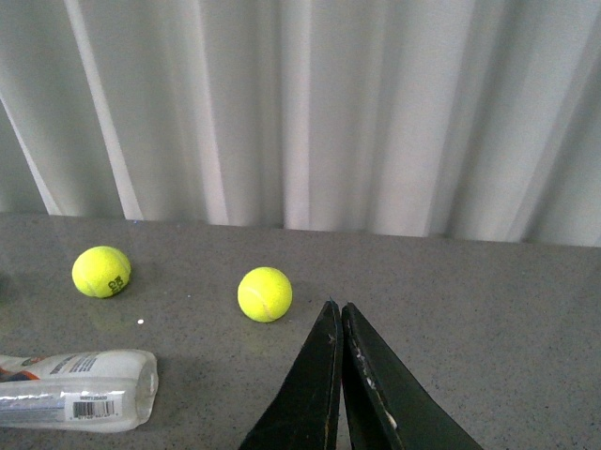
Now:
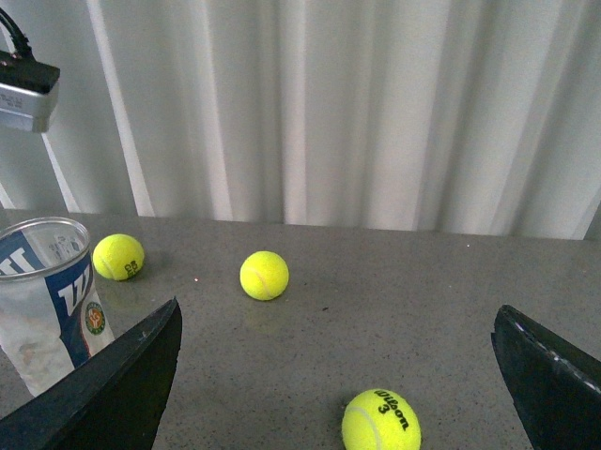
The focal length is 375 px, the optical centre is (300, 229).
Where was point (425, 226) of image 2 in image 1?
[437, 232]
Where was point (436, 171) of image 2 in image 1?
[450, 173]
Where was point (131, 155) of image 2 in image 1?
[116, 155]
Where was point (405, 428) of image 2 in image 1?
out of view
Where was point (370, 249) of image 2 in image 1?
[379, 259]
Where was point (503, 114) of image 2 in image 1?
[528, 113]
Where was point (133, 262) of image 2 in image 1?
[118, 278]
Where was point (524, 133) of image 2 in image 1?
[550, 134]
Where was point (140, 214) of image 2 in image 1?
[127, 217]
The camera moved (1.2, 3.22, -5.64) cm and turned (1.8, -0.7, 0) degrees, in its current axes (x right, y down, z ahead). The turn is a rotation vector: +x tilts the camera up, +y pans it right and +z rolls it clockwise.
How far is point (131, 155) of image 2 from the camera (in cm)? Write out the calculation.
Match in image 1: (116, 155)
Lens distortion: small
With the camera's turn undone = (116, 155) rotated by (-1.8, 0.7, 0) degrees = (123, 168)
Parallax in y = 168 - 155 = 13 px
Pixels from centre = 168 - 229 = -61 px
Depth = (focal length × move down - pixels from centre × move ahead) / parallax = (375 × 3.22 - (-61) × (-5.64)) / 13 = (1207.5 - 344.04) / 13 = 863.46 / 13 = 66.4 cm
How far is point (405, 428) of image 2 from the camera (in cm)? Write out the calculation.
Match in image 1: out of view, so can't triangulate
Depth by eye ≈ 30.6 cm
